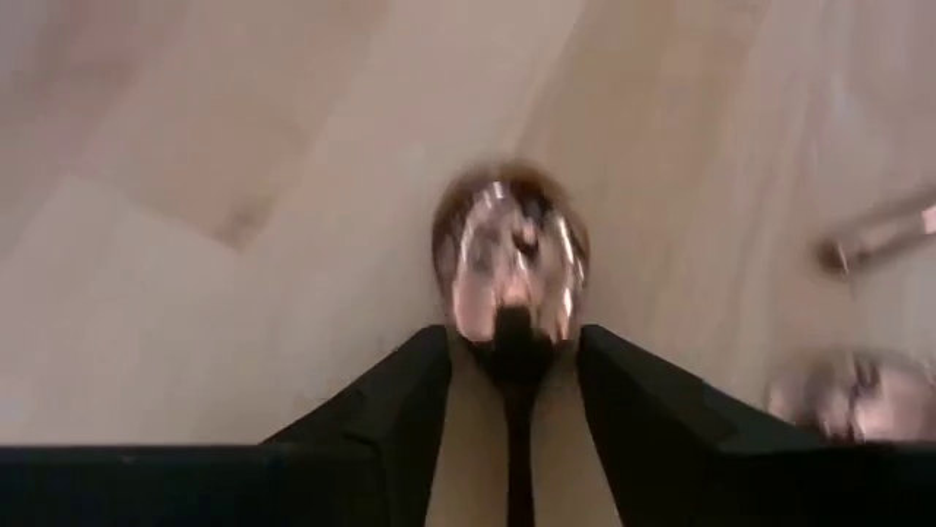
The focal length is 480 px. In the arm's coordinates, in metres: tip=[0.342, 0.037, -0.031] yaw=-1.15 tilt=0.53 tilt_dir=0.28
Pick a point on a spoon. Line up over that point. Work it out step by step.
Spoon: at (508, 255)
Where the gripper would land: (515, 350)
Gap right in the image ≈ -0.005 m
Gap up in the image ≈ 0.019 m
Image right, in the arm's axes = (cos(yaw), sin(yaw)) = (cos(-1.15), sin(-1.15)) = (0.408, -0.913)
Image up, in the arm's axes = (-sin(yaw), cos(yaw)) = (0.913, 0.408)
Move = gap right * image right + gap up * image up = -0.005 * (0.408, -0.913) + 0.019 * (0.913, 0.408) = (0.015, 0.012) m
Target = tip + move = (0.342, 0.037) + (0.015, 0.012) = (0.357, 0.049) m
Distance to move = sqrt(0.015^2 + 0.012^2) = 0.019 m
Lined up already (within 0.02 m)? 0.019 < 0.02, so yes
